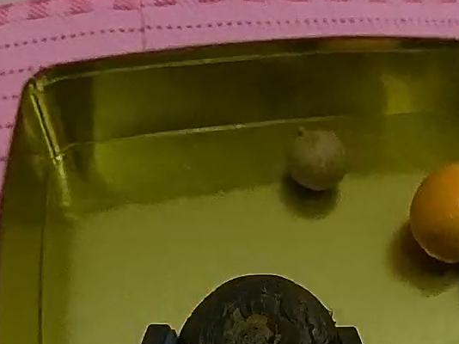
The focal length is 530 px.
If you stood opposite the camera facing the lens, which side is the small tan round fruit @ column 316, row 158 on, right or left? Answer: left
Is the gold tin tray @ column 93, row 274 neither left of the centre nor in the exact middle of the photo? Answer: no
